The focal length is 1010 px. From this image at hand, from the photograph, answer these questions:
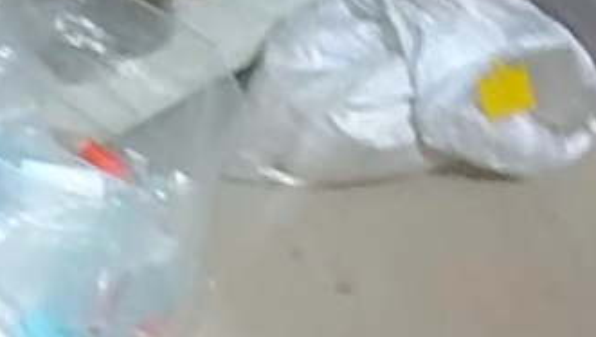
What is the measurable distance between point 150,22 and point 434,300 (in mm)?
599

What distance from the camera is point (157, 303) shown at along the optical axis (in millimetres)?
1198

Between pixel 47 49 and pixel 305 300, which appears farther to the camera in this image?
pixel 305 300

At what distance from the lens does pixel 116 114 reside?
4.864ft

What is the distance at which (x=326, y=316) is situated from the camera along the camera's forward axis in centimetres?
155.0

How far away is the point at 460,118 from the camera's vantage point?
1562 millimetres

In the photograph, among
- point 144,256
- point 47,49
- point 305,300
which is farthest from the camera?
point 305,300

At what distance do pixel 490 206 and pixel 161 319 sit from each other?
2.184 feet

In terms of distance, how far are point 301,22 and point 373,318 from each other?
526mm

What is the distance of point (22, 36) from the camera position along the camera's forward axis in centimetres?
137.1

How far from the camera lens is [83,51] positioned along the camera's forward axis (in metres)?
1.430

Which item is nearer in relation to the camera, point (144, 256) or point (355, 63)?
point (144, 256)

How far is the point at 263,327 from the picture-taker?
1524 millimetres

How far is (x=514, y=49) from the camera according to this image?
1531mm

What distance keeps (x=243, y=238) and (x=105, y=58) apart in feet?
1.169

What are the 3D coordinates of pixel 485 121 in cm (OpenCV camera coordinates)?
(29.5, -7.4, 158.6)

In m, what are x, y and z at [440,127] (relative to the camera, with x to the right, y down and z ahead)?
(0.223, -0.065, 1.583)

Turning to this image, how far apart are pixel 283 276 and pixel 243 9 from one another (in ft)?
1.740

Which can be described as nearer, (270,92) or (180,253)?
(180,253)

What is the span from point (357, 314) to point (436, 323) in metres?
0.123

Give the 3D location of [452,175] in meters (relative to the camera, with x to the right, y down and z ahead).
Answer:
(0.263, 0.012, 1.708)

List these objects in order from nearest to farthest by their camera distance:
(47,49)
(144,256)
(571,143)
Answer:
(144,256) < (47,49) < (571,143)

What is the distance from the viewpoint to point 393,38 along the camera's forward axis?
1650 millimetres
